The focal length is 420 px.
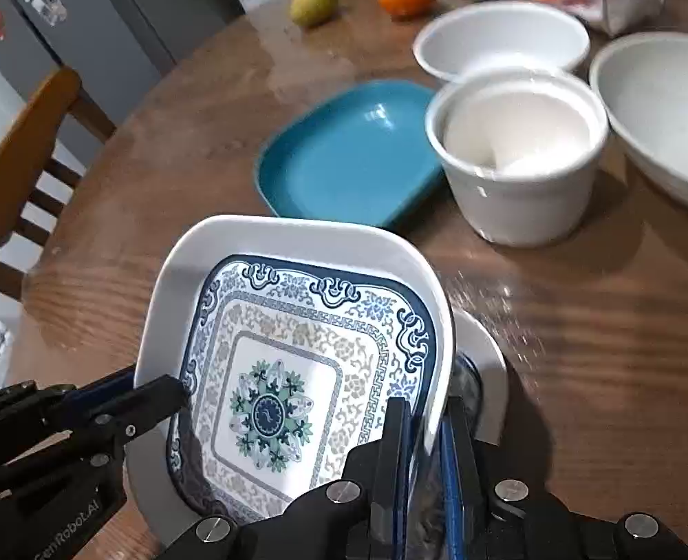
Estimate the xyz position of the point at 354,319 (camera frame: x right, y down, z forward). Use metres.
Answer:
(0.004, 0.014, 0.150)

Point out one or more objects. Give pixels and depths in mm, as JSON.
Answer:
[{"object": "white plate", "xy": [260, 240], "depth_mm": 176}]

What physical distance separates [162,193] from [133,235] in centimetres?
4.8

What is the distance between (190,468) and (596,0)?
1.361 ft

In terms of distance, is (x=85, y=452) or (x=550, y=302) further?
(x=550, y=302)

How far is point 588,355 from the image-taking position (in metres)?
0.165

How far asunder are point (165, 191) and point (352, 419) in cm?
32.2

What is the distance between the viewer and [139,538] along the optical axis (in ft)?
0.681

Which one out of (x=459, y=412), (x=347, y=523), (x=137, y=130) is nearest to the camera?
(x=347, y=523)

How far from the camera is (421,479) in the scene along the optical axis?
4.33 inches

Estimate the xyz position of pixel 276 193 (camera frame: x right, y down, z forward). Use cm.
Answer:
(-4.6, -5.7, 27.6)

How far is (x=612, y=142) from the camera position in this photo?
21.6 cm

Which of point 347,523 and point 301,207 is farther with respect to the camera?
point 301,207

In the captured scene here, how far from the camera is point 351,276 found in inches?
6.10

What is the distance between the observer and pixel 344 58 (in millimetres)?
379

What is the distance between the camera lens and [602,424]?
0.486 feet

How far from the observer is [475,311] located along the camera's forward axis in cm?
19.9

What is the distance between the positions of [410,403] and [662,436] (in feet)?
0.378
